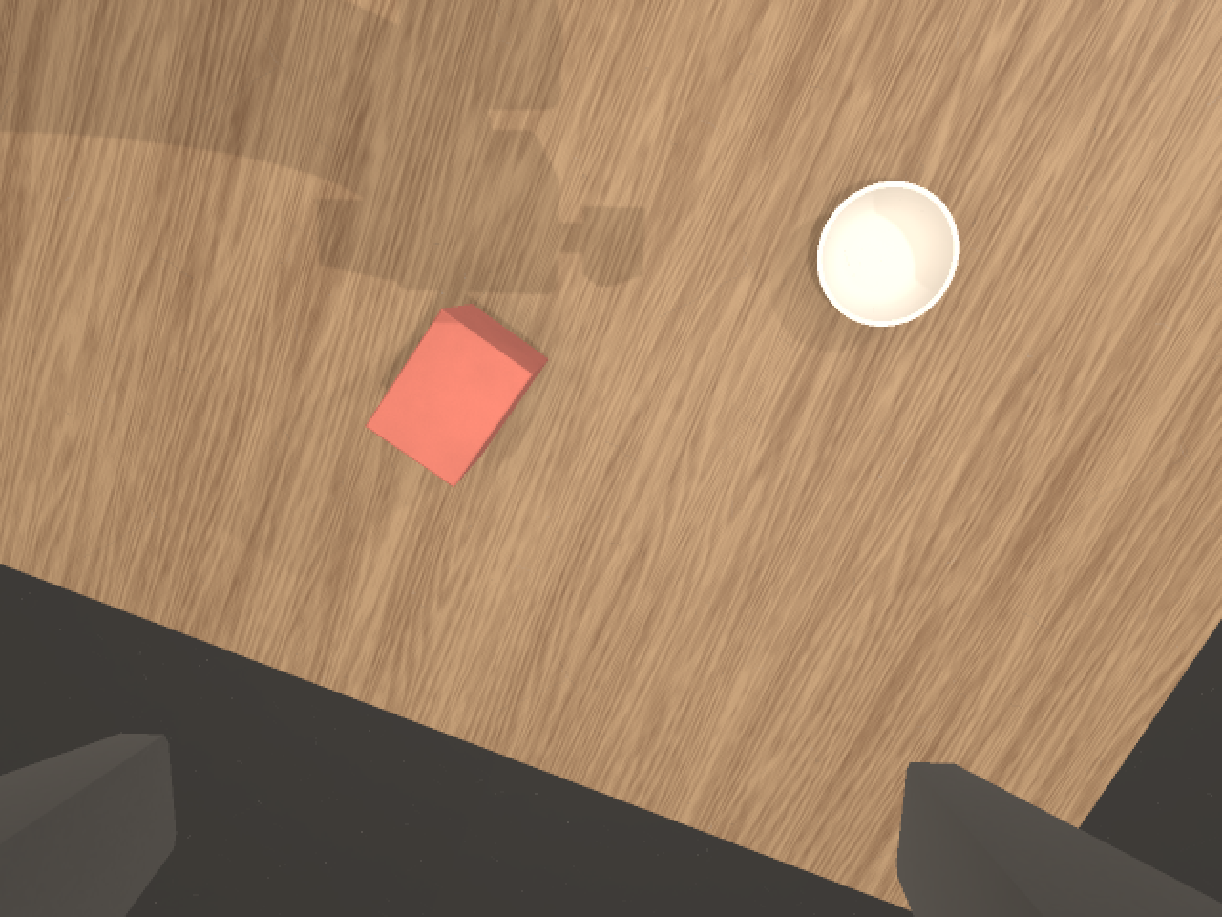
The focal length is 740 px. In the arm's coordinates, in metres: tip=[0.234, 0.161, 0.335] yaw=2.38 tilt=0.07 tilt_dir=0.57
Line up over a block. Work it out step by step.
Block: pixel (455, 390)
Spot straight below the gripper: (615, 390)
Error right in the picture ≈ -0.082 m
Error up in the picture ≈ 0.009 m
Picture right, in the arm's axes = (cos(yaw), sin(yaw)) = (cos(2.38), sin(2.38)) = (-0.724, 0.690)
Picture up, in the arm's axes = (-sin(yaw), cos(yaw)) = (-0.690, -0.724)
Move = error right × picture right + error up × picture up = -0.082 × (-0.724, 0.690) + 0.009 × (-0.690, -0.724) = (0.053, -0.063) m
Goal = tip + move = (0.234, 0.161) + (0.053, -0.063) = (0.287, 0.098) m
Length of the move = √(0.053² + (-0.063)²) = 0.082 m
Lined up before the move (within 0.02 m)? 0.082 ≥ 0.02, so no
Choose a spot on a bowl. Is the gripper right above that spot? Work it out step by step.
Bowl: pixel (888, 253)
Spot straight below the gripper: (615, 390)
Error right in the picture ≈ 0.156 m
Error up in the picture ≈ 0.085 m
Picture right, in the arm's axes = (cos(yaw), sin(yaw)) = (cos(2.38), sin(2.38)) = (-0.724, 0.690)
Picture up, in the arm's axes = (-sin(yaw), cos(yaw)) = (-0.690, -0.724)
Move = error right × picture right + error up × picture up = 0.156 × (-0.724, 0.690) + 0.085 × (-0.690, -0.724) = (-0.172, 0.046) m
Goal = tip + move = (0.234, 0.161) + (-0.172, 0.046) = (0.062, 0.207) m
Length of the move = √((-0.172)² + 0.046²) = 0.178 m
Lined up (within 0.02 m)? 0.178 ≥ 0.02, so no
